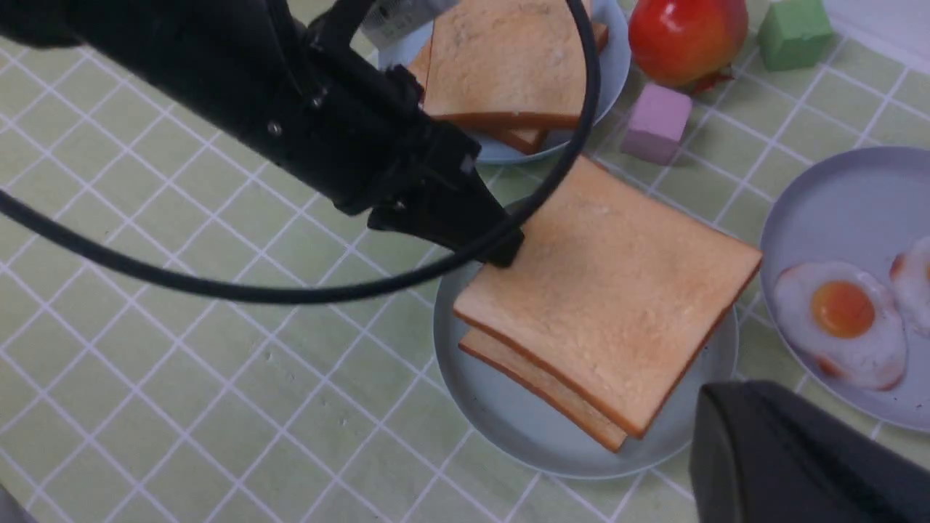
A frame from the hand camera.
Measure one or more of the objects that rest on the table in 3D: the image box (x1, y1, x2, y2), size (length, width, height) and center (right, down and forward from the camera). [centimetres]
- pink cube: [620, 84, 692, 165]; [3.7, 3.5, 3.7]; [13.1, -9.2, 45.4] cm

